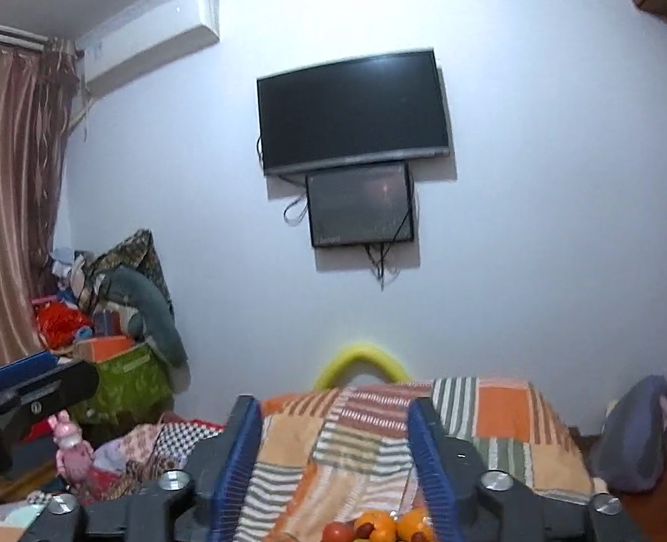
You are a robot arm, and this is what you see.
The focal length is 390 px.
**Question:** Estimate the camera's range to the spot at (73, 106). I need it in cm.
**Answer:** 183.3 centimetres

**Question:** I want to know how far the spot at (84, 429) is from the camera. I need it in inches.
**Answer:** 56.3 inches

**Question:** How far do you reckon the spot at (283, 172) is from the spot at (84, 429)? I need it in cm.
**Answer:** 148.2 centimetres

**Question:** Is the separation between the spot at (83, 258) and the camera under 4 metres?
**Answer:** yes

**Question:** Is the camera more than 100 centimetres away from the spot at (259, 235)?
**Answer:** yes

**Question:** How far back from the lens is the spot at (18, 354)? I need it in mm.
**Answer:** 1327 millimetres

